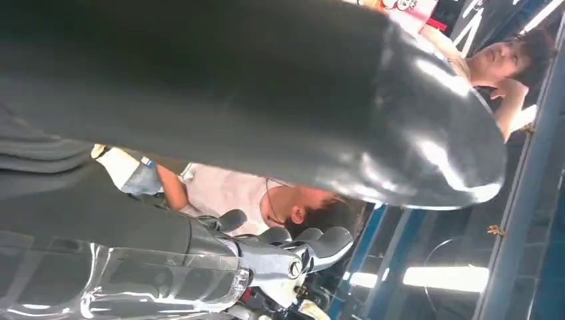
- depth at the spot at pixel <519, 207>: 2.1 m.
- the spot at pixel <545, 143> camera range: 2.2 m.
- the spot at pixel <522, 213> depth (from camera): 2.1 m.
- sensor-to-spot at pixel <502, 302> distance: 2.0 m.
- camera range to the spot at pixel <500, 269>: 2.0 m.
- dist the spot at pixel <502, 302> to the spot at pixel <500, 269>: 0.2 m.
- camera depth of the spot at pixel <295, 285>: 2.0 m.
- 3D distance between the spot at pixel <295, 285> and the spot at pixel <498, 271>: 1.4 m.
